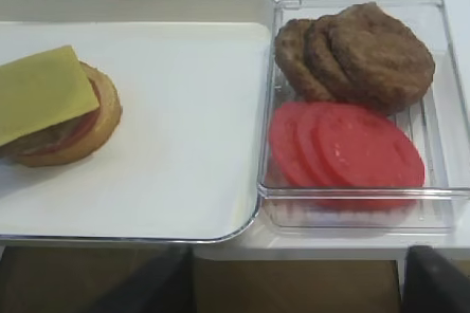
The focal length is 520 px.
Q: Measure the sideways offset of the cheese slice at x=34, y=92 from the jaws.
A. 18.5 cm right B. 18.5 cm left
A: B
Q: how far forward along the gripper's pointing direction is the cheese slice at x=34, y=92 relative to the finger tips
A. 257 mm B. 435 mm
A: A
